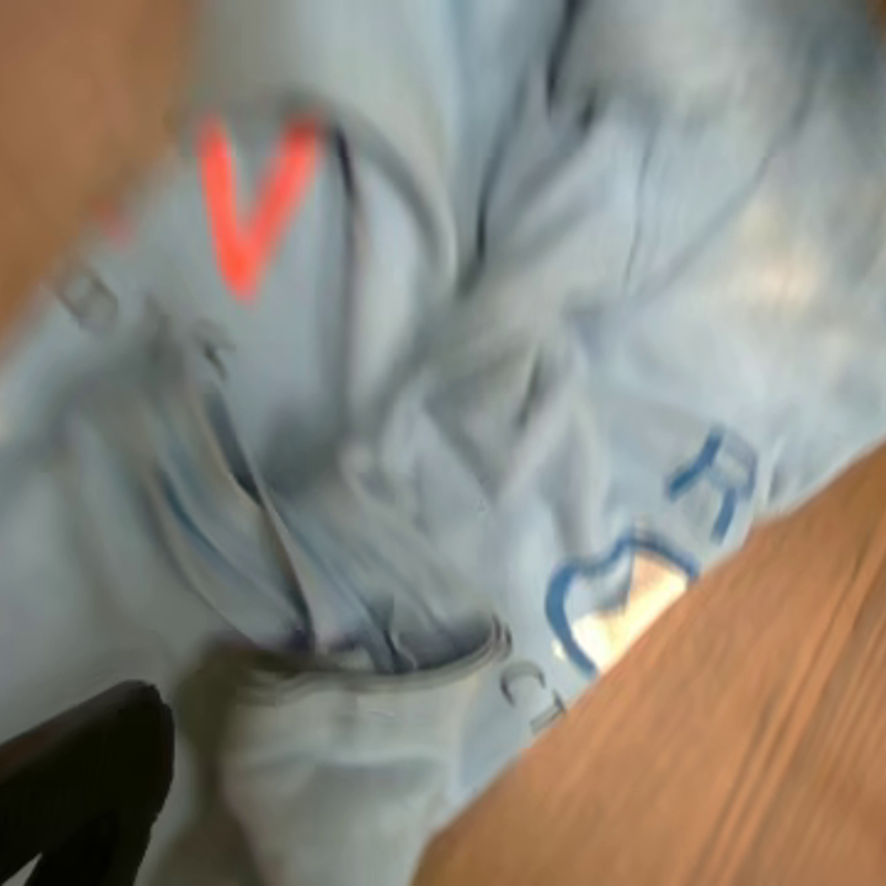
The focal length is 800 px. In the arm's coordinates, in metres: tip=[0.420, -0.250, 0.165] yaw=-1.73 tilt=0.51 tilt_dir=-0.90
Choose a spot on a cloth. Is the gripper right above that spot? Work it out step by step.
Cloth: at (331, 481)
Spot straight below the gripper: (371, 522)
Offset right in the picture ≈ -0.011 m
Offset up in the picture ≈ 0.012 m
Picture right, in the arm's axes = (cos(yaw), sin(yaw)) = (cos(-1.73), sin(-1.73)) = (-0.159, -0.987)
Picture up, in the arm's axes = (-sin(yaw), cos(yaw)) = (0.987, -0.159)
Move = offset right · picture right + offset up · picture up = -0.011 · (-0.159, -0.987) + 0.012 · (0.987, -0.159) = (0.014, 0.009) m
Target = tip + move = (0.420, -0.250) + (0.014, 0.009) = (0.434, -0.241) m
Distance to move = √(0.014² + 0.009²) = 0.017 m
Lined up (within 0.02 m)? 0.017 < 0.02, so yes
